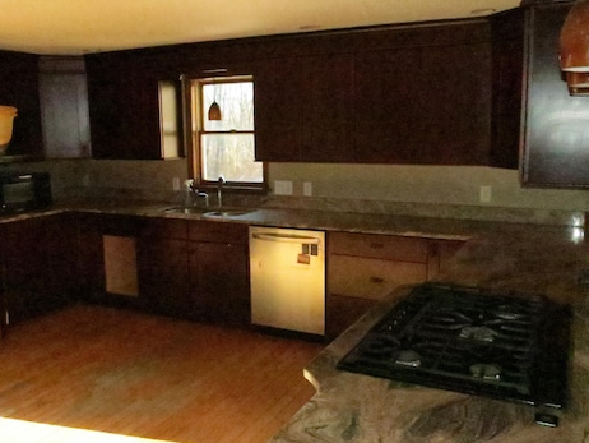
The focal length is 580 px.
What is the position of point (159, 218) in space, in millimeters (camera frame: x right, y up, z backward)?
(-1113, 21, -4707)

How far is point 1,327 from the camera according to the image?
177 inches

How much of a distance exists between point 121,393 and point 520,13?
3281 mm

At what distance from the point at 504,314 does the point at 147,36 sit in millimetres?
3316

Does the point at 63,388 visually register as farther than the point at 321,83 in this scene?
No

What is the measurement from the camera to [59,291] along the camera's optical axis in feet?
16.5

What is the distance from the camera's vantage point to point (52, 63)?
5.11 metres

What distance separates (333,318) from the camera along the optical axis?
4.17m

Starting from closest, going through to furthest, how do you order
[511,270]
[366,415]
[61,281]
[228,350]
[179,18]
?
[366,415] < [511,270] < [179,18] < [228,350] < [61,281]

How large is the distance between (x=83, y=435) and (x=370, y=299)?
6.61ft

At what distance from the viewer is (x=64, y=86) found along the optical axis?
5.18 m

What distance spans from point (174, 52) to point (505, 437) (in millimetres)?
4231

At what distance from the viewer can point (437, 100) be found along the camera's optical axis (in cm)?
397

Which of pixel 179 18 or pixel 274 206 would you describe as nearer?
pixel 179 18

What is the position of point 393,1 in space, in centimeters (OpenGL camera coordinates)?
(55, 122, -322)

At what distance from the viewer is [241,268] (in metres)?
4.43

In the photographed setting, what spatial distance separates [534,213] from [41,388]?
345 cm

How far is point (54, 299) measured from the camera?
498cm

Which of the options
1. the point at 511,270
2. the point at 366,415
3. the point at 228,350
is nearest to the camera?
the point at 366,415

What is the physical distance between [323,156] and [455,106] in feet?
3.32

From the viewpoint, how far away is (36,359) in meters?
4.03

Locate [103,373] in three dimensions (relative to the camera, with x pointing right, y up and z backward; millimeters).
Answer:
(-1277, -1016, -3796)

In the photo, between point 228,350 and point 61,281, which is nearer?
point 228,350
